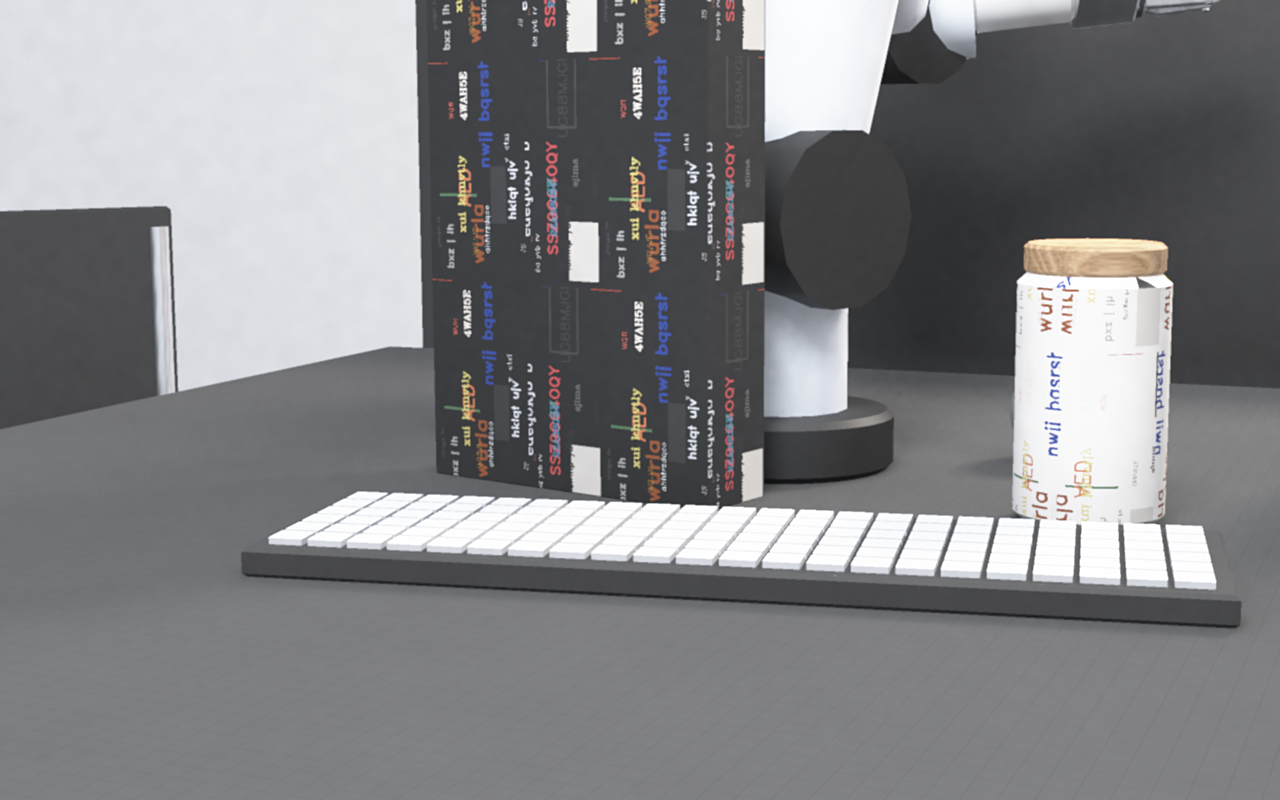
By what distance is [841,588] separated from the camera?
81.4 cm

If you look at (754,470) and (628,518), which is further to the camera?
(754,470)

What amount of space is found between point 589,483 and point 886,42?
31.4 centimetres

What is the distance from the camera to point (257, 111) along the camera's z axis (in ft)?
15.650

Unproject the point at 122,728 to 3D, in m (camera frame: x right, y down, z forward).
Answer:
(-0.177, 0.112, 0.660)

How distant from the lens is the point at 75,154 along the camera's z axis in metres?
4.875

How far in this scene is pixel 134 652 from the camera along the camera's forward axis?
754 millimetres

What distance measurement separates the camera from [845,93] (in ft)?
3.616

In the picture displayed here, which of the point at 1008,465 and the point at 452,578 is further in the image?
the point at 1008,465

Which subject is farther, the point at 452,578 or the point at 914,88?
the point at 914,88

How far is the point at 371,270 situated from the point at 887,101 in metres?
3.258

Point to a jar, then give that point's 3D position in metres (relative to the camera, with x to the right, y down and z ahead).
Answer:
(1092, 381), at (0.221, -0.009, 0.942)

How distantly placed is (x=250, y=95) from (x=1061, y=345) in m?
4.062

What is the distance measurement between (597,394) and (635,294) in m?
0.062

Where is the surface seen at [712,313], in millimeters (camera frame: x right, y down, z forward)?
(38, -45, 1003)

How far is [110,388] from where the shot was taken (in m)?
2.879

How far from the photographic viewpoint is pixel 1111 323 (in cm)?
93.7

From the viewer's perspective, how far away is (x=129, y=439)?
1.259m
